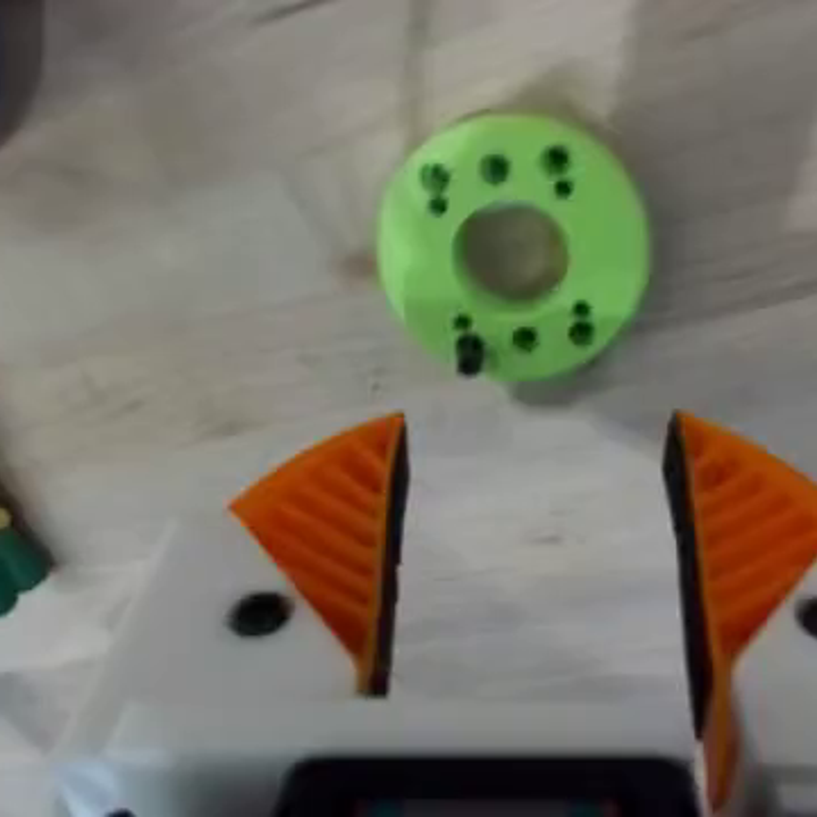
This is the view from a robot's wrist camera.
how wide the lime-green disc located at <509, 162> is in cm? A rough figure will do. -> ~9 centimetres
